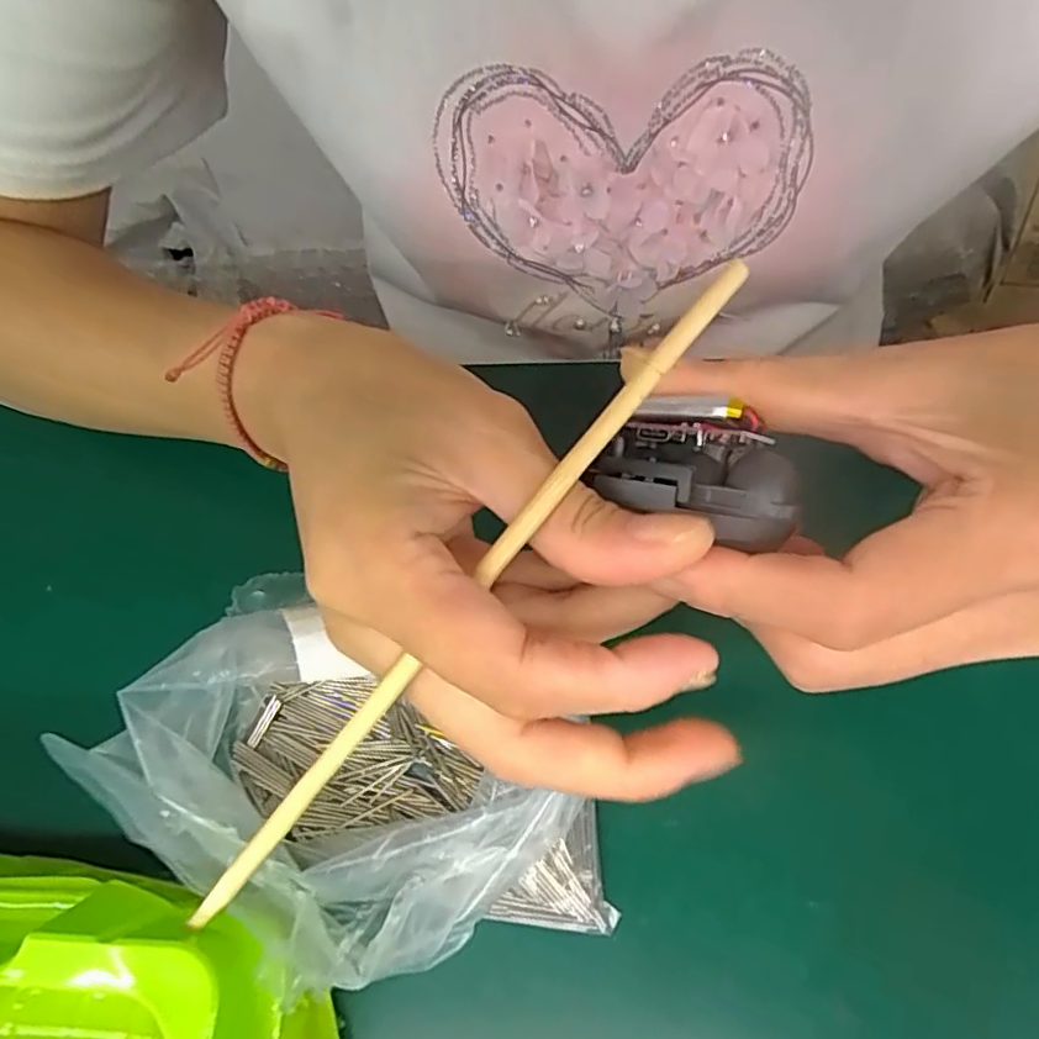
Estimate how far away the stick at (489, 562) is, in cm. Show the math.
Opposite edges: (740, 264), (191, 929)
Physical span ≈ 19.0 cm
Span in the image = sqrt((740 - 191)^2 + (929 - 264)^2) = 862 px
Focal length ≈ 700 px
Depth = focal length * physical span / span in the image = 700 * 19.0 / 862 = 15.4 cm
